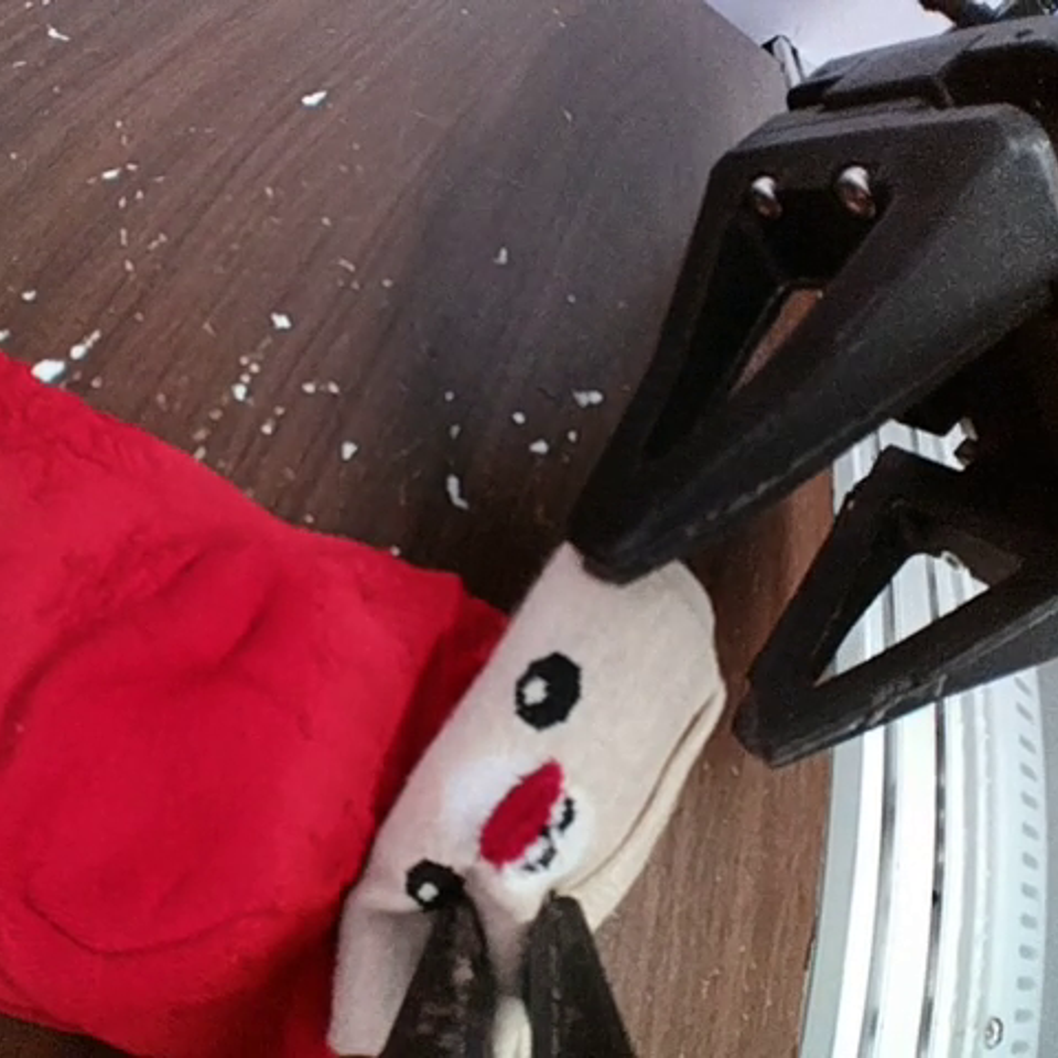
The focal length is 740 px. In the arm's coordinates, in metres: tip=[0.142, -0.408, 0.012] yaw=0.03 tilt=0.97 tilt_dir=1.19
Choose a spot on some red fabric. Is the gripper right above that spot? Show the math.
Red fabric: at (106, 717)
Going straight down, the gripper lands at: (508, 928)
Gap right in the picture: about -0.055 m
Gap up in the picture: about 0.024 m
Picture right, in the arm's axes = (cos(yaw), sin(yaw)) = (cos(0.03), sin(0.03)) = (1.000, 0.030)
Picture up, in the arm's axes = (-sin(yaw), cos(yaw)) = (-0.030, 1.000)
Move = gap right * picture right + gap up * picture up = -0.055 * (1.000, 0.030) + 0.024 * (-0.030, 1.000) = (-0.056, 0.022) m
Goal = tip + move = (0.142, -0.408) + (-0.056, 0.022) = (0.086, -0.386) m
Distance to move = sqrt((-0.056)^2 + 0.022^2) = 0.060 m
Lined up (within 0.02 m)? 0.060 >= 0.02, so no
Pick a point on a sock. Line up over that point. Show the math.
Sock: at (547, 787)
Going straight down, the gripper lands at: (508, 928)
Gap right in the picture: about -0.004 m
Gap up in the picture: about 0.019 m
Picture right, in the arm's axes = (cos(yaw), sin(yaw)) = (cos(0.03), sin(0.03)) = (1.000, 0.030)
Picture up, in the arm's axes = (-sin(yaw), cos(yaw)) = (-0.030, 1.000)
Move = gap right * picture right + gap up * picture up = -0.004 * (1.000, 0.030) + 0.019 * (-0.030, 1.000) = (-0.005, 0.019) m
Goal = tip + move = (0.142, -0.408) + (-0.005, 0.019) = (0.137, -0.389) m
Distance to move = sqrt((-0.005)^2 + 0.019^2) = 0.01965 m
Lined up before the move (within 0.02 m)? 0.01965 < 0.02, so yes
